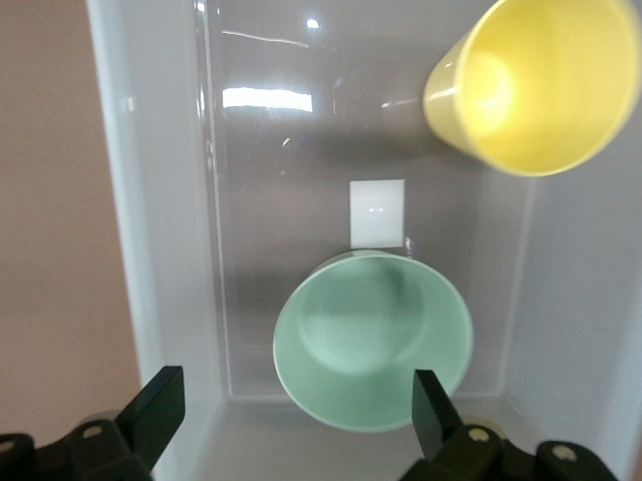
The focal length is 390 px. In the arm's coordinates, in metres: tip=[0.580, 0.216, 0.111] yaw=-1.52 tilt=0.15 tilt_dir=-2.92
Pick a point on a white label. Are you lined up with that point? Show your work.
White label: at (376, 213)
Spot straight below the gripper: (304, 296)
Offset right in the image ≈ 0.050 m
Offset up in the image ≈ 0.057 m
Image right, in the arm's axes = (cos(yaw), sin(yaw)) = (cos(-1.52), sin(-1.52)) = (0.051, -0.999)
Image up, in the arm's axes = (-sin(yaw), cos(yaw)) = (0.999, 0.051)
Move = offset right × image right + offset up × image up = 0.050 × (0.051, -0.999) + 0.057 × (0.999, 0.051) = (0.059, -0.047) m
Target = tip + move = (0.580, 0.216) + (0.059, -0.047) = (0.639, 0.169) m
Length of the move = √(0.059² + (-0.047)²) = 0.075 m
Lined up (within 0.02 m)? 0.075 ≥ 0.02, so no
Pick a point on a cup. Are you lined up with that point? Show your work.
Cup: at (531, 84)
Spot straight below the gripper: (304, 296)
Offset right in the image ≈ 0.135 m
Offset up in the image ≈ 0.133 m
Image right, in the arm's axes = (cos(yaw), sin(yaw)) = (cos(-1.52), sin(-1.52)) = (0.051, -0.999)
Image up, in the arm's axes = (-sin(yaw), cos(yaw)) = (0.999, 0.051)
Move = offset right × image right + offset up × image up = 0.135 × (0.051, -0.999) + 0.133 × (0.999, 0.051) = (0.140, -0.128) m
Target = tip + move = (0.580, 0.216) + (0.140, -0.128) = (0.720, 0.088) m
Length of the move = √(0.140² + (-0.128)²) = 0.190 m
Lined up (within 0.02 m)? 0.190 ≥ 0.02, so no
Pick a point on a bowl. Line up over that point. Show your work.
Bowl: at (374, 338)
Spot straight below the gripper: (304, 296)
Offset right in the image ≈ 0.049 m
Offset up in the image ≈ -0.037 m
Image right, in the arm's axes = (cos(yaw), sin(yaw)) = (cos(-1.52), sin(-1.52)) = (0.051, -0.999)
Image up, in the arm's axes = (-sin(yaw), cos(yaw)) = (0.999, 0.051)
Move = offset right × image right + offset up × image up = 0.049 × (0.051, -0.999) + (-0.037) × (0.999, 0.051) = (-0.034, -0.051) m
Target = tip + move = (0.580, 0.216) + (-0.034, -0.051) = (0.546, 0.165) m
Length of the move = √((-0.034)² + (-0.051)²) = 0.061 m
Lined up to begin with (within 0.02 m)? 0.061 ≥ 0.02, so no
